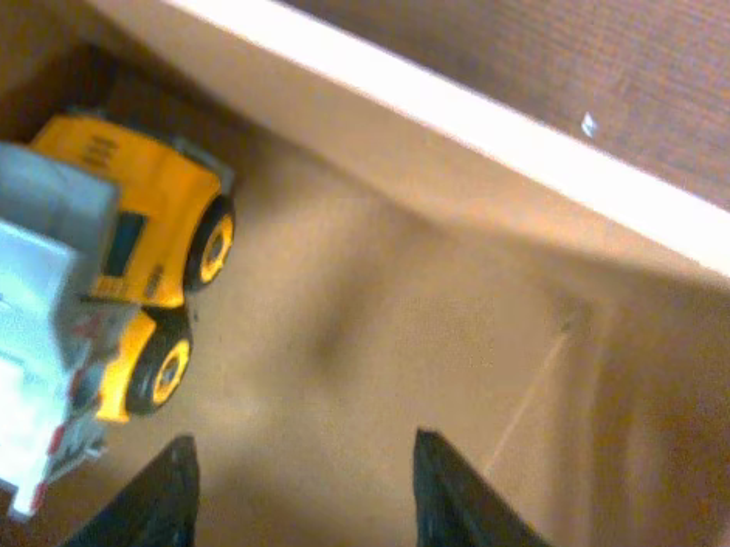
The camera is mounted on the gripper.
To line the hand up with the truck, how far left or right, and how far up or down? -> Left by 5.2 centimetres; up by 3.0 centimetres.
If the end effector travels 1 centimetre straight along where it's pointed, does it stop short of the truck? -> Yes.
